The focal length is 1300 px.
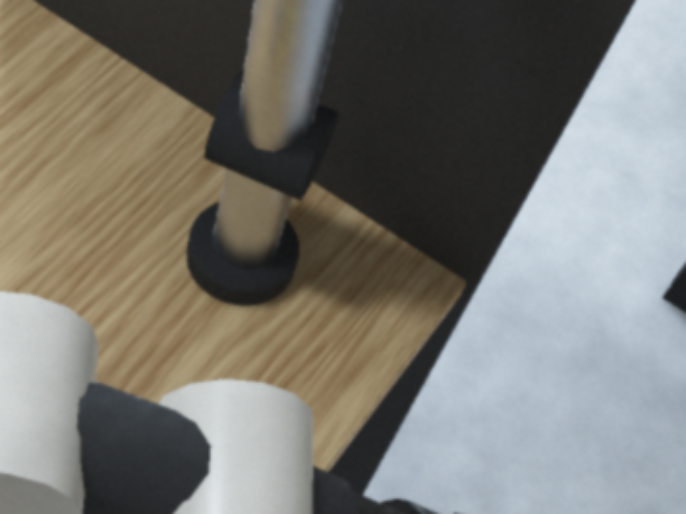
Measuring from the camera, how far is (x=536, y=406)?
214.4 centimetres

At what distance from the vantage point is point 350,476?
175.9 cm

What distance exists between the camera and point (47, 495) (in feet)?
2.003

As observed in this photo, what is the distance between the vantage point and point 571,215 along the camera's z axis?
238.7cm

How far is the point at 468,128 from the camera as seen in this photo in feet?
3.931
